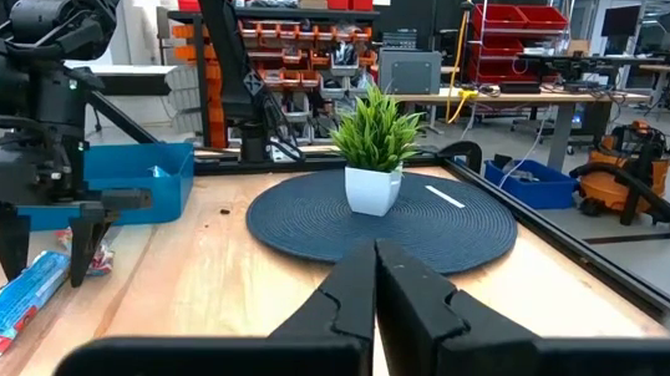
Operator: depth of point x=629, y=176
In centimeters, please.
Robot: 246.7 centimeters.
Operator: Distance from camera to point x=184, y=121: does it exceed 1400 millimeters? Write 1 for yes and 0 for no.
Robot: 1
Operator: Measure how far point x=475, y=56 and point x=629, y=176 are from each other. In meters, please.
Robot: 2.648 meters.
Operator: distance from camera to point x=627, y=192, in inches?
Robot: 99.8 inches.
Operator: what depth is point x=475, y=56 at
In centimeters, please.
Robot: 467.3 centimeters.
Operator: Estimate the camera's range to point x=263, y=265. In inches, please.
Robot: 17.7 inches.
